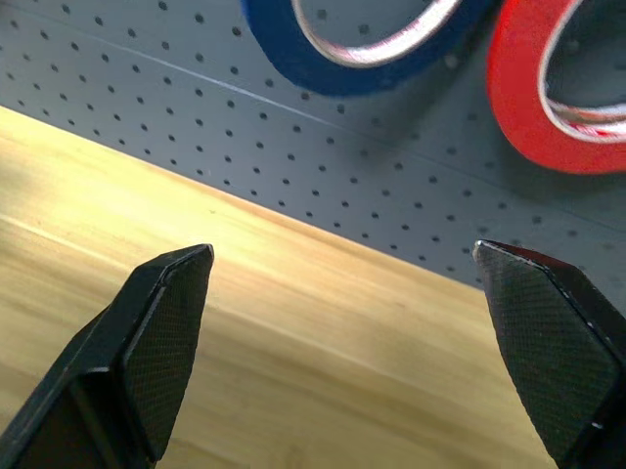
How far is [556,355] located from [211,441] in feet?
0.631

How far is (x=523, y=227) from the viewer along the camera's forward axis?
0.910 feet

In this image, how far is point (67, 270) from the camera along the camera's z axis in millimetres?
256

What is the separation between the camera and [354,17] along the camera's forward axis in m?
0.200

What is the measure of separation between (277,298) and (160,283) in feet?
0.662

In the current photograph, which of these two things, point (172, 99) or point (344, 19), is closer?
point (344, 19)

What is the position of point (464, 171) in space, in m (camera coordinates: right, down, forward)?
(0.106, -0.043, 0.256)

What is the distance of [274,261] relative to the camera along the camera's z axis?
0.945 ft

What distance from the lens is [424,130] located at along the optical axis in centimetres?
24.0

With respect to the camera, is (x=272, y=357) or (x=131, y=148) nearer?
(x=272, y=357)

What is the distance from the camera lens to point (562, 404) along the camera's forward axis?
2.63 inches

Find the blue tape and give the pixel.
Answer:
[362, 38]

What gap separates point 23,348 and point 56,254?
67mm

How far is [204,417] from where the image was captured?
0.701 ft

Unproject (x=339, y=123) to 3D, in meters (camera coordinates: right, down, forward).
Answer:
(0.023, -0.076, 0.261)

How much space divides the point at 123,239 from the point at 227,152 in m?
0.105

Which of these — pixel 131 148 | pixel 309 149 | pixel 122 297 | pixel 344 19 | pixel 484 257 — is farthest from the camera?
pixel 131 148

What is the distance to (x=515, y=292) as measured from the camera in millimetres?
83
